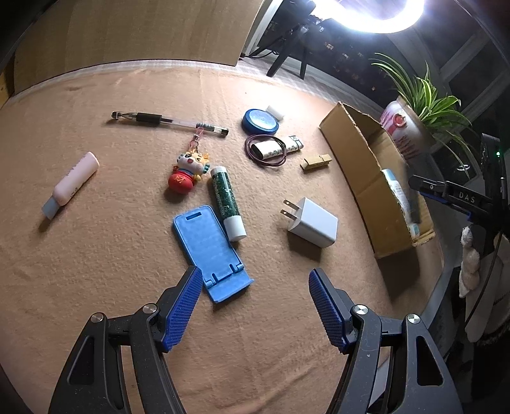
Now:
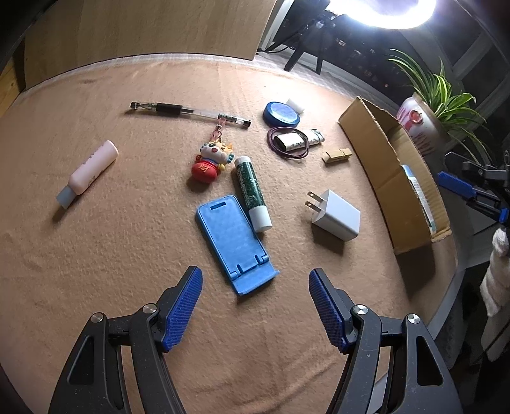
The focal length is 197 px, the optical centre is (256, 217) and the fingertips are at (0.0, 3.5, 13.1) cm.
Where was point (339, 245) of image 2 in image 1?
[317, 252]
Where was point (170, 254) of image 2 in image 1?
[149, 264]
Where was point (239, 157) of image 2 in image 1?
[215, 167]
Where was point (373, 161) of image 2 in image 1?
[354, 166]
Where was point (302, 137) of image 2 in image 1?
[280, 144]
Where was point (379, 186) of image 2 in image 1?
[359, 191]
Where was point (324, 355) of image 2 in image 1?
[303, 360]
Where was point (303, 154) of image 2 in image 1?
[280, 161]
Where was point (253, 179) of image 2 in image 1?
[228, 189]
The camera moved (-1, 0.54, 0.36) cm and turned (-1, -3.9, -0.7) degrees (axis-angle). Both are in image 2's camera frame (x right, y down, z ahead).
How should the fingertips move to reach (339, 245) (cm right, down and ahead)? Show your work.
In image 1: (317, 252)
Lens distortion: small
With the camera's turn undone = (317, 252) rotated by (1, 3.9, 0.7) degrees = (331, 250)
Shift in x = 331 - 339 = -8 px, too small to triangulate
Depth by eye ≈ 19.3 cm
Right of the camera ≈ 8.8 cm
Down from the camera ≈ 3.0 cm
From the fingertips = (right, down, depth) - fingertips = (8.8, 3.0, 19.3) - (0.0, 3.5, 13.1) = (8.8, -0.5, 6.2) cm
Between the fingers? no
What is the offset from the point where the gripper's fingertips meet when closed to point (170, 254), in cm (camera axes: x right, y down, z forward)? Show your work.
In image 1: (149, 264)
Lens distortion: too large to triangulate
Depth by eye ≈ 13.6 cm
Right of the camera ≈ -6.4 cm
Down from the camera ≈ 2.8 cm
From the fingertips = (right, down, depth) - fingertips = (-6.4, 2.8, 13.6) - (0.0, 3.5, 13.1) = (-6.4, -0.7, 0.5) cm
Between the fingers? no
